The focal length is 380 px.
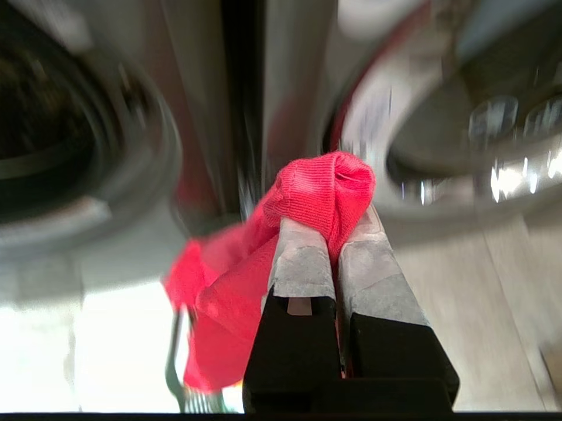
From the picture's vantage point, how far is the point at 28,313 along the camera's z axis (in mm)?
862

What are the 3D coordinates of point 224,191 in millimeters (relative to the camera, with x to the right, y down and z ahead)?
(-91, -31, 613)

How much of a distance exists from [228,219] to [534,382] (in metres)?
0.825

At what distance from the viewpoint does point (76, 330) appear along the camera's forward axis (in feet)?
2.816

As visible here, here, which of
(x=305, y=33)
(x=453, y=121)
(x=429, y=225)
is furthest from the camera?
(x=429, y=225)

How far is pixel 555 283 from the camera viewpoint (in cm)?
97.1

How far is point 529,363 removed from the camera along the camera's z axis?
88.5 centimetres

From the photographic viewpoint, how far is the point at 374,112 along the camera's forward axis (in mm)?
410

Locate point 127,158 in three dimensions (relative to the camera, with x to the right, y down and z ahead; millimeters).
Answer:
(-202, -69, 506)

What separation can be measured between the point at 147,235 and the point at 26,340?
1.444 feet

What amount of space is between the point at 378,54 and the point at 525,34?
143 millimetres

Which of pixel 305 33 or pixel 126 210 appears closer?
pixel 305 33

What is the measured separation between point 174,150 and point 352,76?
9.39 inches

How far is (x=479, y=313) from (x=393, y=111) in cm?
73.2

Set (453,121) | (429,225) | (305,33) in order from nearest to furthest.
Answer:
(305,33)
(453,121)
(429,225)

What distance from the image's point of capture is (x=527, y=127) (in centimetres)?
50.5

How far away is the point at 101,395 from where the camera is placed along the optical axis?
812 mm

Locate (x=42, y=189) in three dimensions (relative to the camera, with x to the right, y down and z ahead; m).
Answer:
(-0.360, -0.032, 0.581)

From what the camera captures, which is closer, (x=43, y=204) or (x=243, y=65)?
(x=243, y=65)

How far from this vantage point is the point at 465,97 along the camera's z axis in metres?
0.415

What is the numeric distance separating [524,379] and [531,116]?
705 millimetres

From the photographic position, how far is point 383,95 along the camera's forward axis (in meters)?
0.385
